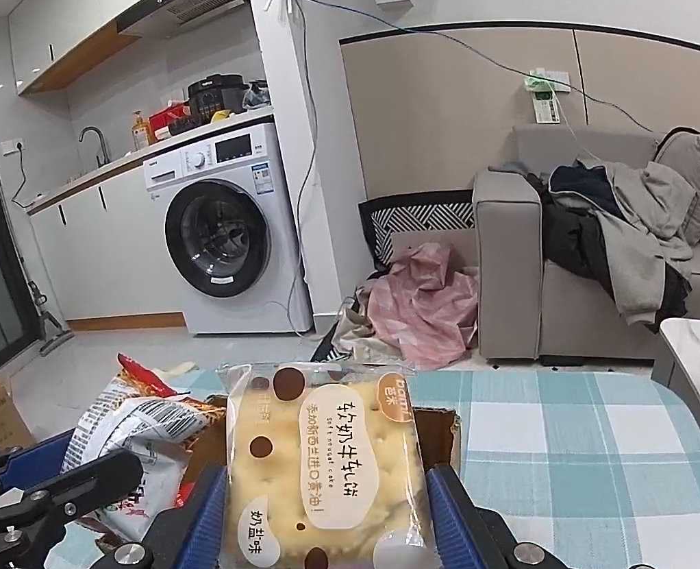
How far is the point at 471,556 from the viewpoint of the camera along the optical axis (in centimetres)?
6.9

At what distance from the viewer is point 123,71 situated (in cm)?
217.6

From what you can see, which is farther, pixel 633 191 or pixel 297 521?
pixel 633 191

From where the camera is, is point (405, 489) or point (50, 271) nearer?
point (405, 489)

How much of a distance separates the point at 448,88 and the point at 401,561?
2046 mm

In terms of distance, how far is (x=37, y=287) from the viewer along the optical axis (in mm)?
2299

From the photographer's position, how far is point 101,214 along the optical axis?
2.005 meters

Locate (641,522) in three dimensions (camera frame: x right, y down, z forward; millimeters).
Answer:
(258, 185, 254)

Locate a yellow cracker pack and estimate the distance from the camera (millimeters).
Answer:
[322,478], 113 millimeters

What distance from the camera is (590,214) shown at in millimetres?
1185

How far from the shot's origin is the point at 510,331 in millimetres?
1287

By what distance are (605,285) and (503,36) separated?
129.5 cm

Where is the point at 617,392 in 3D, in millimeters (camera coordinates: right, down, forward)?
(328, 113, 425)

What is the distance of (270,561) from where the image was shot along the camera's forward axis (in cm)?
9.5

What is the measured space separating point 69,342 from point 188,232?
1384 mm

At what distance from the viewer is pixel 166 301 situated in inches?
83.51

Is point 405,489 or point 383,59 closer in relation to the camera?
point 405,489

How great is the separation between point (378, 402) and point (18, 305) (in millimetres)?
3025
